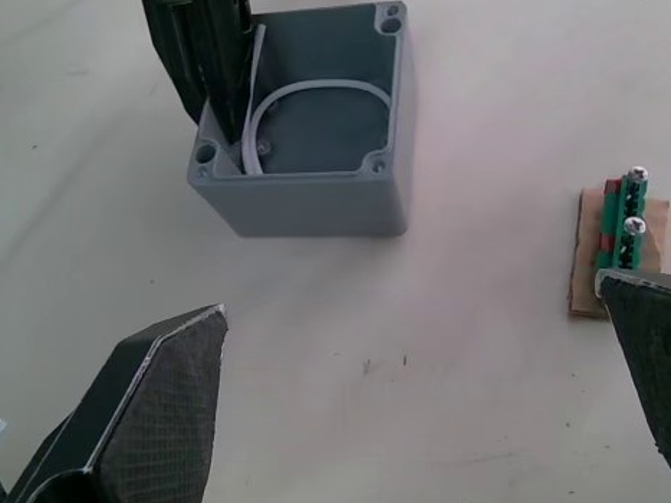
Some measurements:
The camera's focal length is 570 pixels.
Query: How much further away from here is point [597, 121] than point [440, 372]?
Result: 33 mm
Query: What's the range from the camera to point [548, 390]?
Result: 179 mm
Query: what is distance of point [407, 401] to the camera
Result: 186 mm
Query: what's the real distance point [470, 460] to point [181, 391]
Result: 121 mm
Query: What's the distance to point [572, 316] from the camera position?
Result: 187 mm
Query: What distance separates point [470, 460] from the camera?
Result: 174 mm
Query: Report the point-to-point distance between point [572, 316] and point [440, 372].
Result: 49 mm
